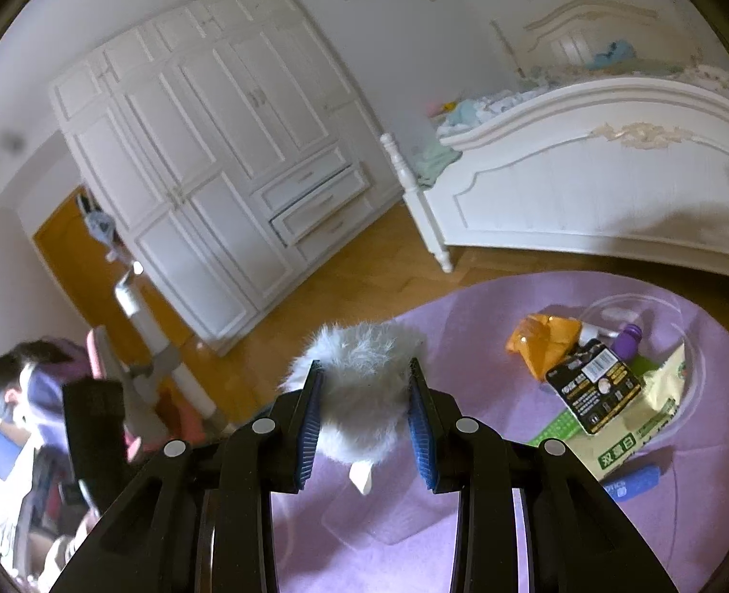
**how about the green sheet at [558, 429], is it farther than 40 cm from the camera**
no

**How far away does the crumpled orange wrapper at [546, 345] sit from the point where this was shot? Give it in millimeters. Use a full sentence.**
The range from the camera to the crumpled orange wrapper at [546, 345] is 232 mm.

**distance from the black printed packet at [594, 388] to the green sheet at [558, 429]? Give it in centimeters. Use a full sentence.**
distance from the black printed packet at [594, 388] to the green sheet at [558, 429] is roughly 4.6 cm

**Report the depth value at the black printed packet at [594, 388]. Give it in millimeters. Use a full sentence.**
The black printed packet at [594, 388] has a depth from the camera of 171 mm.

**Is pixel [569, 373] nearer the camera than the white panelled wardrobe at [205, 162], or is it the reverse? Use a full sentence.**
For pixel [569, 373] versus the white panelled wardrobe at [205, 162], closer to the camera is pixel [569, 373].

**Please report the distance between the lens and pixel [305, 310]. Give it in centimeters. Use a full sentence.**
The depth of pixel [305, 310] is 193.9 cm.

